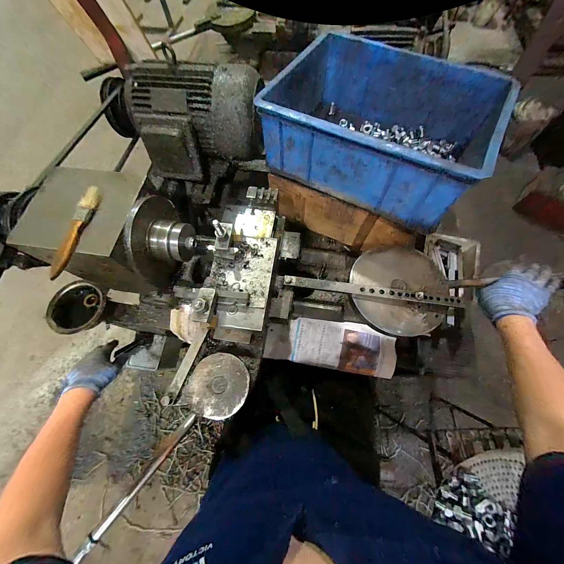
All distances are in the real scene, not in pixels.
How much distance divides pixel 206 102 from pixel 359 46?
1.162 feet

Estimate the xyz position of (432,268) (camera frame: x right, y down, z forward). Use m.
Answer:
(0.312, -0.027, 0.490)

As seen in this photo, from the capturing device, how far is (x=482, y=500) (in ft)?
1.570

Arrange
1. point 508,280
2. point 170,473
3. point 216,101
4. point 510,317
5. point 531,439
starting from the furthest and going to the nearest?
point 170,473
point 216,101
point 508,280
point 510,317
point 531,439

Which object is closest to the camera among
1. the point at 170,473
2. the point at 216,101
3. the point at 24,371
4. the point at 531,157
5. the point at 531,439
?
the point at 531,439

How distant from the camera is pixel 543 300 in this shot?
1.404ft

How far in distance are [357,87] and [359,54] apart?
5.8cm

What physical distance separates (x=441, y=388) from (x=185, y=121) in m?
1.303

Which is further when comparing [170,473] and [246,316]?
[170,473]

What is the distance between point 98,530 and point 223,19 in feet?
4.674

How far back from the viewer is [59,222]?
39.8cm

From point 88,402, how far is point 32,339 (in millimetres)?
1318

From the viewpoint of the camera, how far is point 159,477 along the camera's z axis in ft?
3.420

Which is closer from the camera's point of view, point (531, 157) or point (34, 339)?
point (34, 339)

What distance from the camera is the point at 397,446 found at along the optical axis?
3.392ft

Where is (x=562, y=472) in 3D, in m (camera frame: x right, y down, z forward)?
(0.266, 0.180, 0.225)

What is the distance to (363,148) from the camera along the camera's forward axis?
1.285 feet

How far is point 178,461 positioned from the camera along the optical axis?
1080mm

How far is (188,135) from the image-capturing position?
1.683 ft

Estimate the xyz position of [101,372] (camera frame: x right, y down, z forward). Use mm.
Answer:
(-355, 178, 466)

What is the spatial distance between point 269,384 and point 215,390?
0.679 feet

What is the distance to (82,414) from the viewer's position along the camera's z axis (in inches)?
15.50
